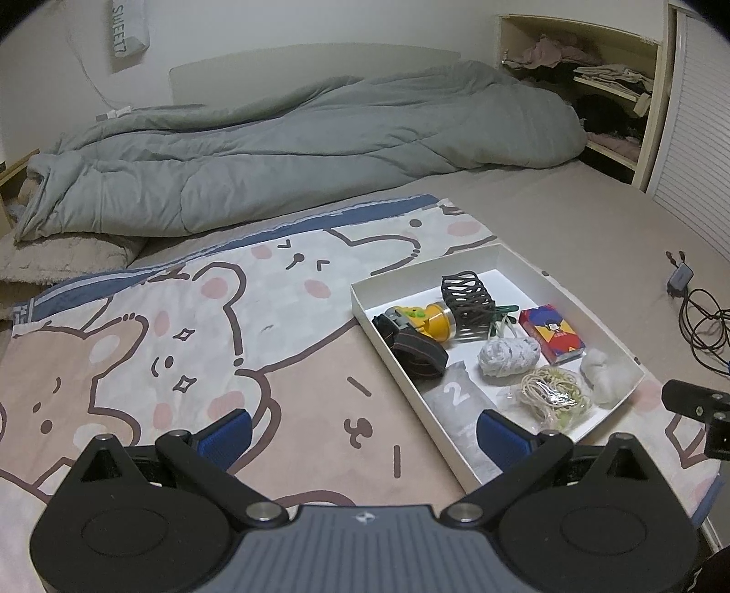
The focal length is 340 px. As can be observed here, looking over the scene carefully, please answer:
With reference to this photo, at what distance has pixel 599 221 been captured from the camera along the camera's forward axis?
2.323 feet

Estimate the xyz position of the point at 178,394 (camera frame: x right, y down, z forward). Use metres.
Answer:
(-0.236, 0.078, 0.382)

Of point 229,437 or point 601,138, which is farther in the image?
point 601,138

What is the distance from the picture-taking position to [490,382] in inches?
15.04

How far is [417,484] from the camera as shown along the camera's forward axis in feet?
0.99

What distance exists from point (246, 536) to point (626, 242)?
3.069ft

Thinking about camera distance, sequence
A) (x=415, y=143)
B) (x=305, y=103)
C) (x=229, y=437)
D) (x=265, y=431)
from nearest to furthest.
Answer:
(x=229, y=437) → (x=265, y=431) → (x=415, y=143) → (x=305, y=103)

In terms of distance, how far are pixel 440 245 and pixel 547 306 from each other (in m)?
0.23

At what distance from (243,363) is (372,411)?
0.18 metres

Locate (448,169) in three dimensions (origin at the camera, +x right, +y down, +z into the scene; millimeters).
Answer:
(237, -461, 865)

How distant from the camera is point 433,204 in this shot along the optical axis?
0.67m

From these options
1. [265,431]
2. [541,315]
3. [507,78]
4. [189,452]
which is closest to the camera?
[189,452]

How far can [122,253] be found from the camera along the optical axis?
592 mm

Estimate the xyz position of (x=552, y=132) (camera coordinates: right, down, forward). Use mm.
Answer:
(658, -701, 907)

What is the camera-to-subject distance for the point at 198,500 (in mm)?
59

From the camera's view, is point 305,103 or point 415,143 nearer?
point 415,143

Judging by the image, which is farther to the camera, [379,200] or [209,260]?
[379,200]

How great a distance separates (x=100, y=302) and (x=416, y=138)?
82.2 centimetres

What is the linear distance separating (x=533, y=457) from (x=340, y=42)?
4.493ft

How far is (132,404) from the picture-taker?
1.203 feet

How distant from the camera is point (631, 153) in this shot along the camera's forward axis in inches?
33.80

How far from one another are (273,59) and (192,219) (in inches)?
28.94

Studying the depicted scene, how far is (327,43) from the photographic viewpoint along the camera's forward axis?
888 millimetres
